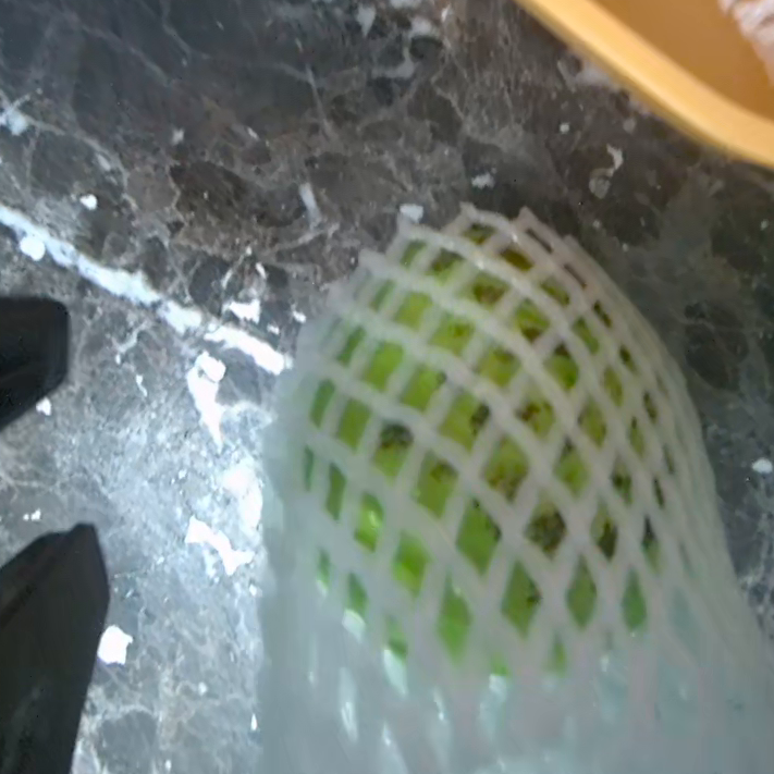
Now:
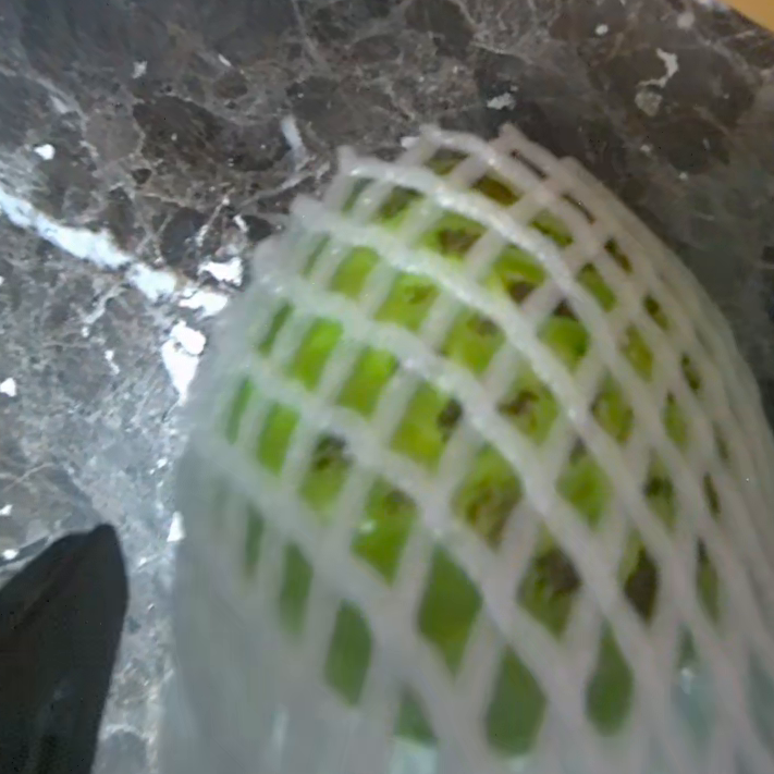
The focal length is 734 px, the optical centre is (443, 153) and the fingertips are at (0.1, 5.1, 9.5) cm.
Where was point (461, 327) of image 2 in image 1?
[490, 355]
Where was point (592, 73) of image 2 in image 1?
[556, 162]
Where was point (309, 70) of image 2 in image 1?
[325, 145]
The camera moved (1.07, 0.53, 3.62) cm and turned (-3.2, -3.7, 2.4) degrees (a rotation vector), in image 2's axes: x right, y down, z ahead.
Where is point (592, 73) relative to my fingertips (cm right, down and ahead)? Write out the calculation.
Match in image 1: (556, 162)
Lens distortion: small, but non-square pixels can throw off triangulation
Depth by eye ≈ 14.9 cm
Right of the camera = (x − centre x) × depth / focal length = (592 − 443) × 14.9 / 734 = 3.0 cm
Down from the camera = (y − centre y) × depth / focal length = (73 − 153) × 14.9 / 734 = -1.6 cm
Offset = (right, down, depth) − fingertips = (3.0, -1.6, 14.9) − (0.1, 5.1, 9.5) = (2.9, -6.7, 5.4) cm
Would the fingertips close on that exact spot? no
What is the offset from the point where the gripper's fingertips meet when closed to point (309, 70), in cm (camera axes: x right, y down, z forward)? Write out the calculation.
Match in image 1: (325, 145)
Lens distortion: small
Without the rotation = (325, 145) rotated by (3.2, 3.7, -2.4) degrees = (372, 108)
Disparity in x = 372 − 309 = 63 px
Pixels from centre = 372 − 443 = -71 px
Depth = (focal length × move right − pixels from centre × move ahead) / disparity = (734 × 1.07 − (-71) × 3.62) / 63 = (785.38 − (-257.02)) / 63 = 1042.4 / 63 = 16.5 cm
Right of the camera ≈ -3.0 cm
Down from the camera ≈ -1.7 cm
Offset = (right, down, depth) − fingertips = (-3.0, -1.7, 16.5) − (0.1, 5.1, 9.5) = (-3.1, -6.8, 7.0) cm
Would the fingertips close on that exact spot? no
